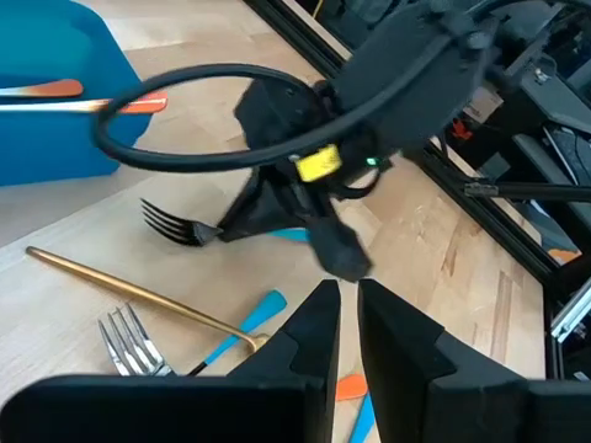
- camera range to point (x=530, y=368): 18.6 inches
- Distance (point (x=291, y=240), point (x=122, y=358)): 7.3 inches
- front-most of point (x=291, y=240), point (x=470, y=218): point (x=291, y=240)
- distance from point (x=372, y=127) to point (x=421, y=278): 11.4 inches
